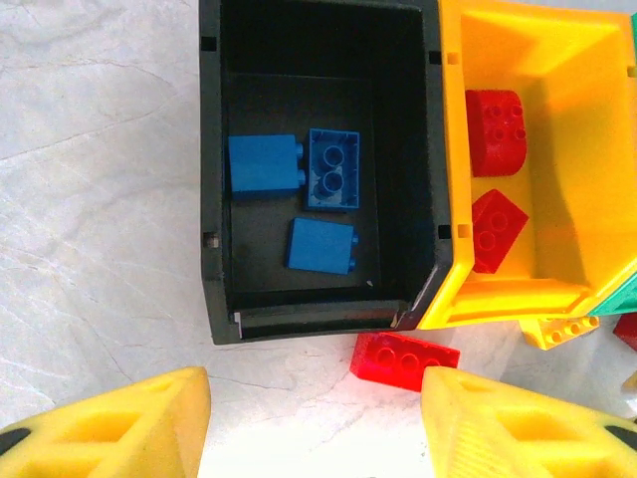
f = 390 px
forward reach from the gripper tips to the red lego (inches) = 5
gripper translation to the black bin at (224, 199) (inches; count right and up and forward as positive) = (-2, 0, 4)
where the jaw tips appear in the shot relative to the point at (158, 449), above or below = above
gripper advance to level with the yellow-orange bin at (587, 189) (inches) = 6
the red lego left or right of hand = right
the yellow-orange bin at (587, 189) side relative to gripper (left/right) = right
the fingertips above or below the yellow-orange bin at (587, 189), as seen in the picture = below
